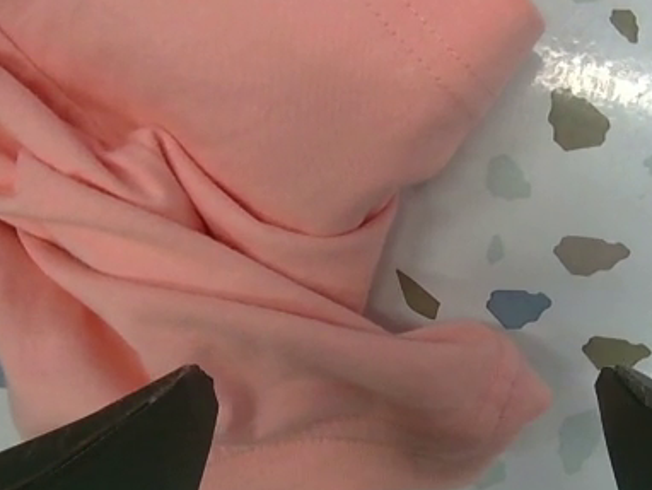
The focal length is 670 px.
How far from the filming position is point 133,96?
0.612 ft

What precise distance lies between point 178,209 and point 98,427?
0.283 feet

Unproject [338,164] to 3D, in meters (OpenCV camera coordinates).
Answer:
(0.003, -0.019, 0.166)

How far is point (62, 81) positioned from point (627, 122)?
0.156m

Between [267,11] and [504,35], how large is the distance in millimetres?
55

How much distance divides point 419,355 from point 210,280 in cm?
5.8

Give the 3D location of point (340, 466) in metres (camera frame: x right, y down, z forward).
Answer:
(0.004, 0.062, 0.186)

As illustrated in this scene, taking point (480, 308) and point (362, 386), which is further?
point (480, 308)

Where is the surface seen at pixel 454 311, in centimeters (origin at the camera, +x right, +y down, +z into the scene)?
(4.0, 2.1, 20.4)

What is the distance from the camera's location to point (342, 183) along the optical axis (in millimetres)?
167

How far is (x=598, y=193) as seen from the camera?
0.614ft

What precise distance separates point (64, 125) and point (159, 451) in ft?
0.331

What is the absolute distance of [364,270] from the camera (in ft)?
0.612

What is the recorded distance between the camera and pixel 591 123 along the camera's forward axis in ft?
0.609

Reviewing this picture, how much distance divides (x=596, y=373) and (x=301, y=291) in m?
0.092

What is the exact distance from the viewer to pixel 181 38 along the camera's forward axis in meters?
0.172

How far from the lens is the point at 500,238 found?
0.197m

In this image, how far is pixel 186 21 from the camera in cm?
17.1

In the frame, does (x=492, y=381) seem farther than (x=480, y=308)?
No

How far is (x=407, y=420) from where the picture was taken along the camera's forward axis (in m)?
0.173
